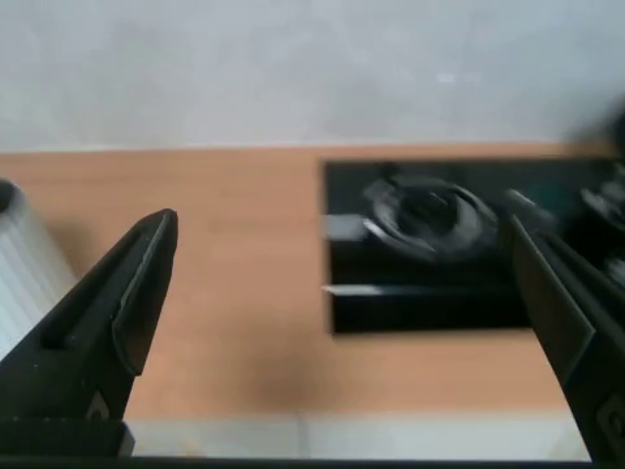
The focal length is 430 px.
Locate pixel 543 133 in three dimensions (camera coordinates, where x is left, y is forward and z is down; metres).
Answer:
(-0.499, 0.919, -0.218)

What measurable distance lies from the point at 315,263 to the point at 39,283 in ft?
1.155

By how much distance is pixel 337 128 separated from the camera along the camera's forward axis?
0.902 meters

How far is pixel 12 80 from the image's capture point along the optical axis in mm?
833

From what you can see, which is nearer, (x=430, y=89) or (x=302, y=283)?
(x=302, y=283)

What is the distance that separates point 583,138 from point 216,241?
2.679ft

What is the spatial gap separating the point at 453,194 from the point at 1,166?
878 mm

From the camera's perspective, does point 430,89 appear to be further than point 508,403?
Yes

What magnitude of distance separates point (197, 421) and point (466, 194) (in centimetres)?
56.1

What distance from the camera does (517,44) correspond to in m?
0.789

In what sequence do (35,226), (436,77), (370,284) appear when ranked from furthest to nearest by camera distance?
(436,77) > (370,284) > (35,226)

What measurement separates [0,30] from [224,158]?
46.0cm

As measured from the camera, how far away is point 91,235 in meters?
0.687

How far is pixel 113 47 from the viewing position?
0.787 meters

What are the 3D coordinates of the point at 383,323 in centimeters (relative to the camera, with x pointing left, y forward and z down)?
(-9.3, 56.0, 11.7)

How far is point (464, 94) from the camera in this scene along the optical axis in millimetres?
853

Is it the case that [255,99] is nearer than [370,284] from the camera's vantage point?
No

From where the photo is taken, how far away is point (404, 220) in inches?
27.33

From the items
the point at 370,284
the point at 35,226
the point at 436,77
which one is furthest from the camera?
the point at 436,77

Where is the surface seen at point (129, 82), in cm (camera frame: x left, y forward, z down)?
(36.0, 83.3, -29.9)

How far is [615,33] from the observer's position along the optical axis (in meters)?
0.776

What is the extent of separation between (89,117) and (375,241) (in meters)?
0.660

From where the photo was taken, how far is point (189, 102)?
0.858m
